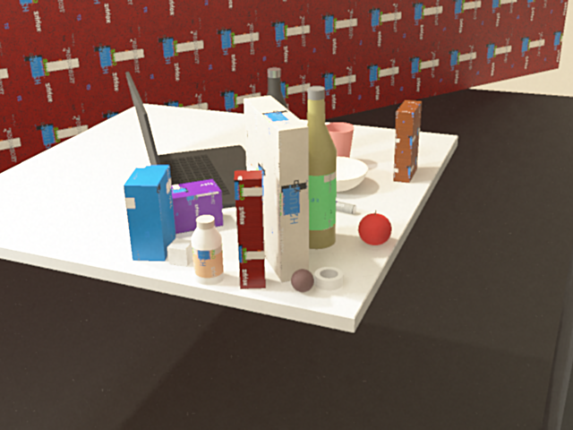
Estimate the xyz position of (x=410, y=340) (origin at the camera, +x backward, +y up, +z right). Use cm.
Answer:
(-263.5, -45.7, 45.0)

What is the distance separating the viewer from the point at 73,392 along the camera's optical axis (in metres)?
2.392

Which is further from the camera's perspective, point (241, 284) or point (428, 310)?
point (428, 310)

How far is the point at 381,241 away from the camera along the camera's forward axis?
1.359m

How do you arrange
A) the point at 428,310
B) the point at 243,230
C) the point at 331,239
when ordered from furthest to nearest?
the point at 428,310 > the point at 331,239 > the point at 243,230

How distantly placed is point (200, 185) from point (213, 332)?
1.337 metres

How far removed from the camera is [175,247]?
4.292ft

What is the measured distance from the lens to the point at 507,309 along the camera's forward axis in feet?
9.233

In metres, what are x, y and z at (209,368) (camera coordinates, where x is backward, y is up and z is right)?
(-2.501, -0.533, -0.266)

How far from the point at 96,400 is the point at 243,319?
65.7cm

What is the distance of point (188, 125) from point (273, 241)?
897 mm

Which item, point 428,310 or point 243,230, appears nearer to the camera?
point 243,230

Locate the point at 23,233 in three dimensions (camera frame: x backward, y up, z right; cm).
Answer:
(-145.6, -3.7, -53.5)

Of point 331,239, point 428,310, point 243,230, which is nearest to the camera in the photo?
point 243,230

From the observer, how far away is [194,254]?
1242mm

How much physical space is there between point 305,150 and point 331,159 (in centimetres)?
14.4

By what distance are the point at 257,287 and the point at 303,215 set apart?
0.486 ft

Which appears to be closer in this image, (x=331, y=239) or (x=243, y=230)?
(x=243, y=230)

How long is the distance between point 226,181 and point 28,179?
489mm

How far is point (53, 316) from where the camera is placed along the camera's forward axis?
281.4 cm

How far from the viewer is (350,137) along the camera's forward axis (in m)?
1.713

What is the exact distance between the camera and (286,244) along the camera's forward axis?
123.3cm

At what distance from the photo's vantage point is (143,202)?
4.226 feet
